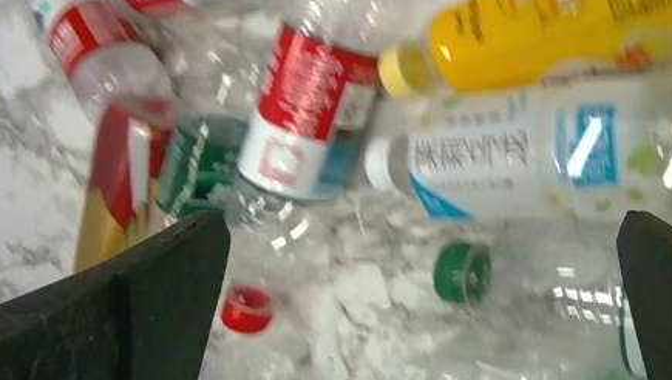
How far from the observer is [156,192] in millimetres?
449

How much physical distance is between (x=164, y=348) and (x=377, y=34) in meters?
0.274

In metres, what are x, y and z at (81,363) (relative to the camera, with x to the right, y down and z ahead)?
(-0.034, 0.023, 0.099)

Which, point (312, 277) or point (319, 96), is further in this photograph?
point (312, 277)

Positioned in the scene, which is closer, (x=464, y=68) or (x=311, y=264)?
(x=464, y=68)

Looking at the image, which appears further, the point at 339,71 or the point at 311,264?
the point at 311,264

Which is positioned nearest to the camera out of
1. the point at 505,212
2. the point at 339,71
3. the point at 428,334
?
the point at 505,212

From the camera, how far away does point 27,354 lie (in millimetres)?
88

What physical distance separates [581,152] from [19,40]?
61.6 cm

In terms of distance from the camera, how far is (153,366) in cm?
12.1

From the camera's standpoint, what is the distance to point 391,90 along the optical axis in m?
0.361

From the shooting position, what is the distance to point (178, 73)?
0.537 m

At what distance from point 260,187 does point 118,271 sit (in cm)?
27.1

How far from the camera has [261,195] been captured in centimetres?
38.8

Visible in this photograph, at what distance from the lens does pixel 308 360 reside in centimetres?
45.2

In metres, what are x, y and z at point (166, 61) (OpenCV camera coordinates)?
(-0.130, -0.102, 0.545)

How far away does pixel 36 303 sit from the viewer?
10.2 centimetres

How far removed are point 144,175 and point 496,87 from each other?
0.258 metres

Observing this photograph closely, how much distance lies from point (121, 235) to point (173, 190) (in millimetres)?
72

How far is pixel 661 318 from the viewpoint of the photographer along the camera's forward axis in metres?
0.114

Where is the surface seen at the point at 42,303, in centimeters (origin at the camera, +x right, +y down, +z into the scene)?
(-4.0, 1.6, 10.3)

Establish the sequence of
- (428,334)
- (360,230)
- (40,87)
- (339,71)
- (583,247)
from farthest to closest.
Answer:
1. (40,87)
2. (360,230)
3. (428,334)
4. (339,71)
5. (583,247)

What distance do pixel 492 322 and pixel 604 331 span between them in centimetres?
6.4
